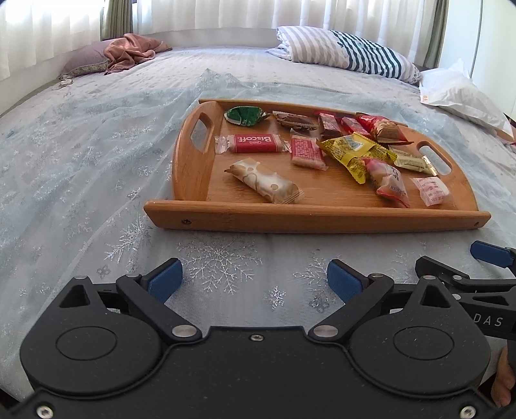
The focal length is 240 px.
[request] Thinking about the striped pillow located at 303,44, would the gold snack packet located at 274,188 need to go farther away from the camera or closer to the camera to end up in the same spot?
[reply] farther
[request] camera-relative depth of the wooden tray located at 235,207 versus the striped pillow located at 303,44: farther or closer?
[reply] closer
[request] As seen in the frame, should the wooden tray located at 235,207 be carried up or down to reach the striped pillow located at 303,44?
[reply] up
[request] in the photo, does the gold snack packet have to go down or up to get to the striped pillow located at 303,44?
[reply] up
